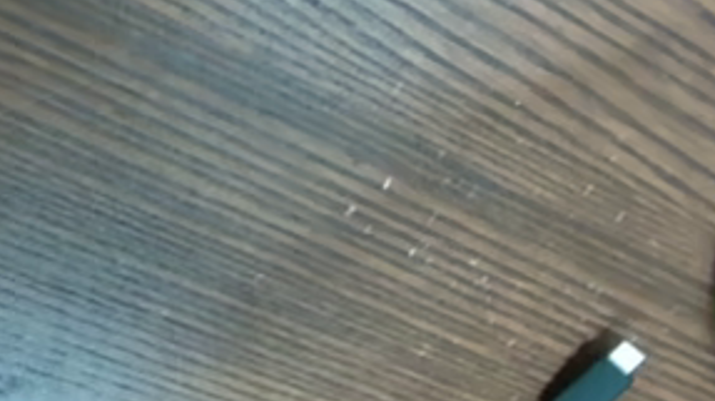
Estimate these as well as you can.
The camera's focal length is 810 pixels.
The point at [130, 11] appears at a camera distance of 0.168m.
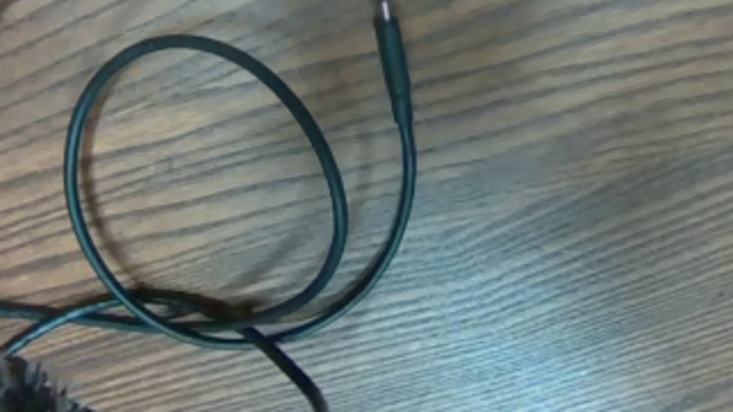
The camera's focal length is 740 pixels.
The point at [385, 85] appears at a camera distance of 0.238m.
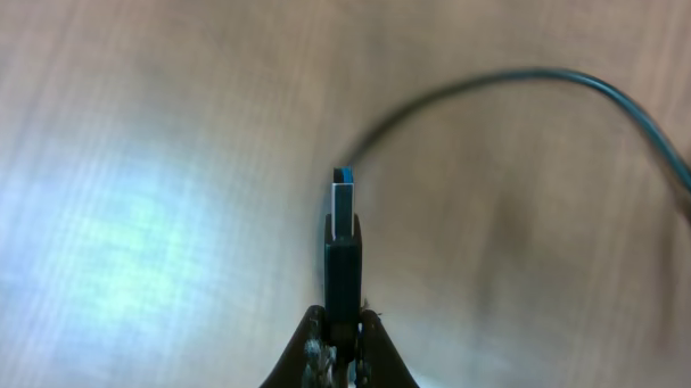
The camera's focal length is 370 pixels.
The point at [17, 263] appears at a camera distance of 0.195m.
